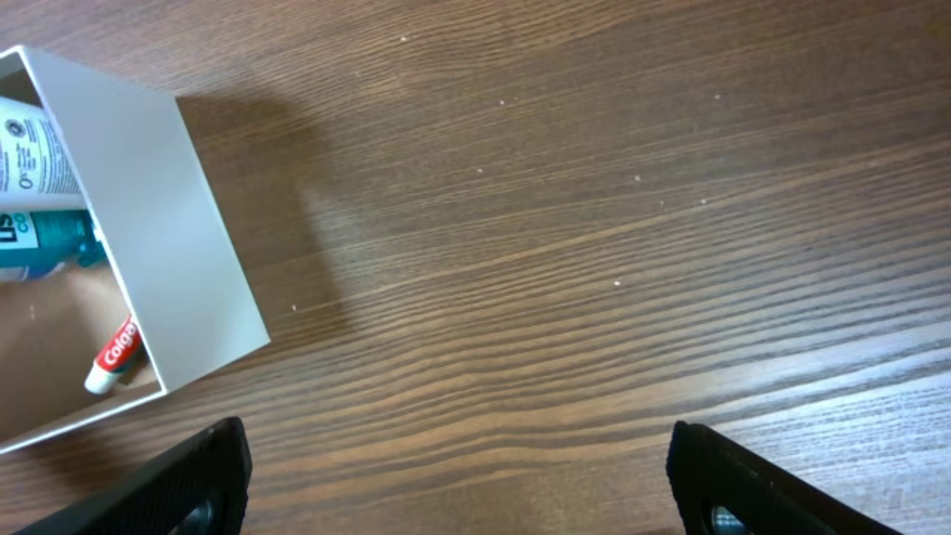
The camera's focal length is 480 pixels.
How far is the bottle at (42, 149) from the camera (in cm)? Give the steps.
Real span: about 5.1 cm
Edge pixels: (42, 109), (42, 210)
Span in the image = 210 - 109 = 101 px
Depth = focal length * real span / span in the image = 480 * 5.1 / 101 = 24.2 cm
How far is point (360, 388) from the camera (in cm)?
34.0
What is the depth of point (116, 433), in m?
0.366
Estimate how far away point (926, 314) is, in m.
0.294
